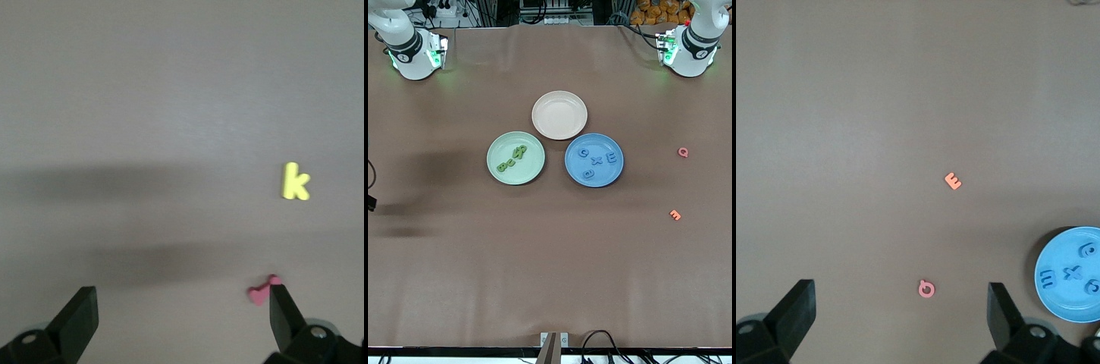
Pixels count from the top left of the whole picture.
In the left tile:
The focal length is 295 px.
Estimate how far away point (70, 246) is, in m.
0.26
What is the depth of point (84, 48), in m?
0.24
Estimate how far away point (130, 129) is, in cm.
25.2
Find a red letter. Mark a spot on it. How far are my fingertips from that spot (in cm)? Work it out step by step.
Where the fingertips would meet: at (183, 290), depth ≈ 16.4 cm
Red letter: at (260, 293), depth ≈ 27.1 cm
Forward = object depth − fingertip depth = 27.1 − 16.4 = 10.7 cm
Right of the fingertips ≈ 6.4 cm
Down from the fingertips ≈ 4.2 cm
Total distance = √(forward² + right² + down²) = √(10.7² + 6.4² + 4.2²) = 13.2 cm
